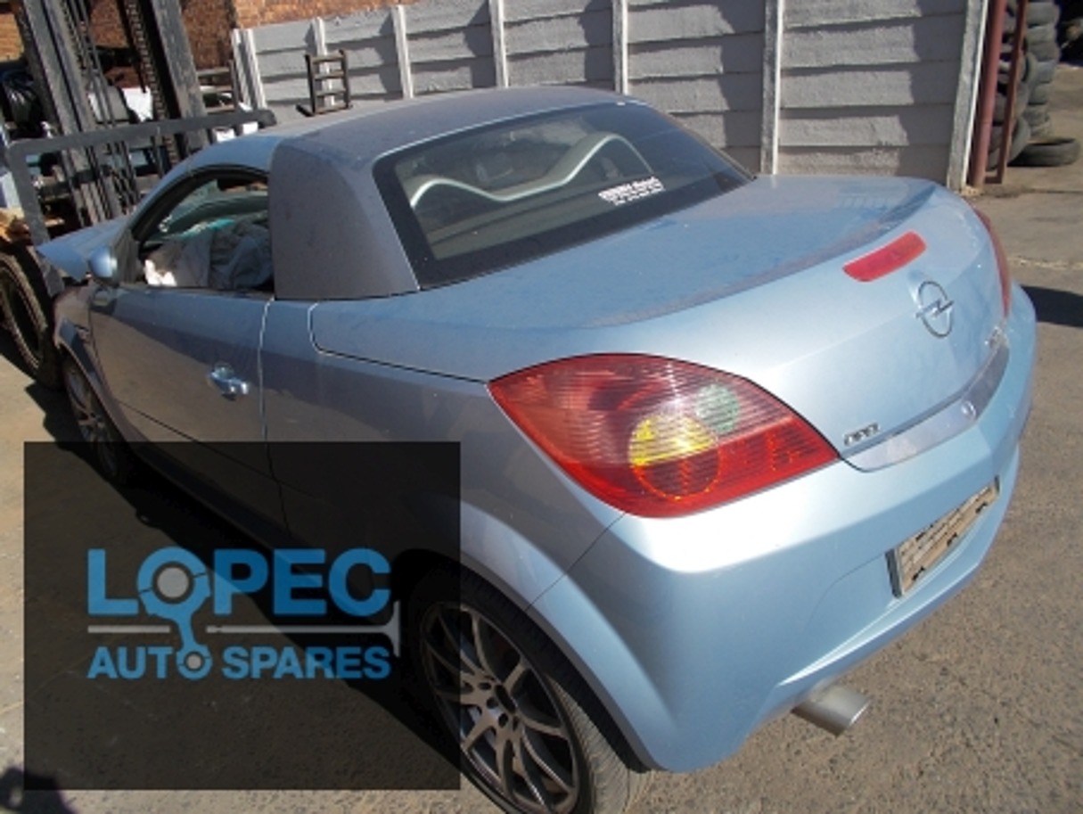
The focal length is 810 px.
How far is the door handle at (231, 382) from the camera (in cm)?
204.0
